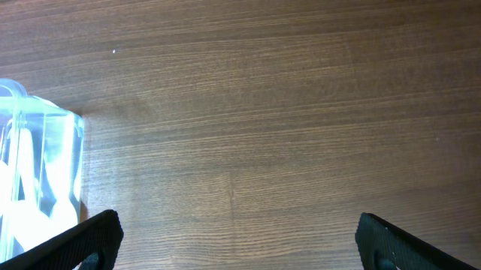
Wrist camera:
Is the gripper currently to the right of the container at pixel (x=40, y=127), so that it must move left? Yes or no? Yes.
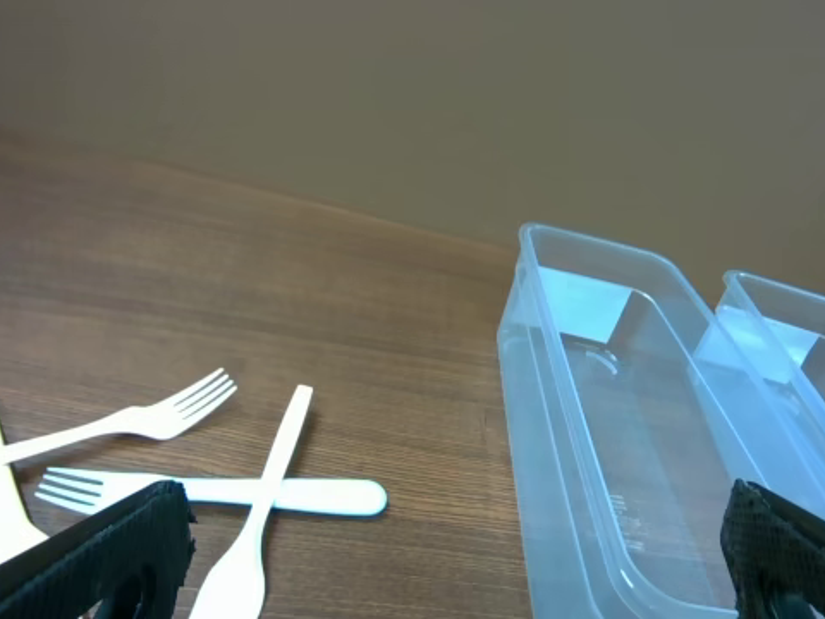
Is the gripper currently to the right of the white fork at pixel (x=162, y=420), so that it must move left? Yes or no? Yes.
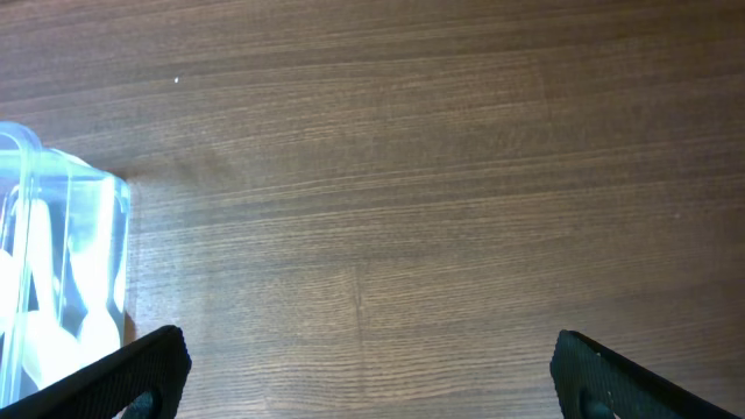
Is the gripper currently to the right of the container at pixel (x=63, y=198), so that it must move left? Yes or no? Yes.
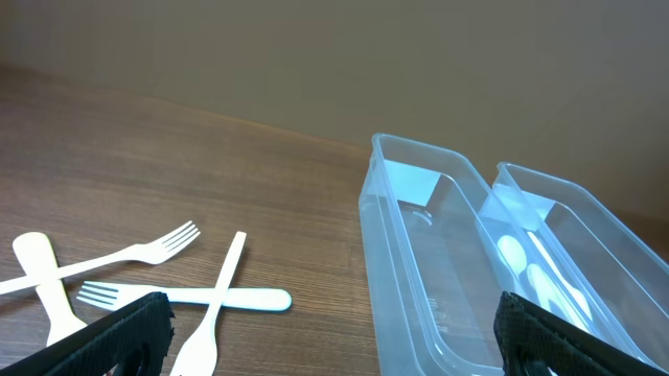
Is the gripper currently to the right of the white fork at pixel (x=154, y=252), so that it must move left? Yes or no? Yes.
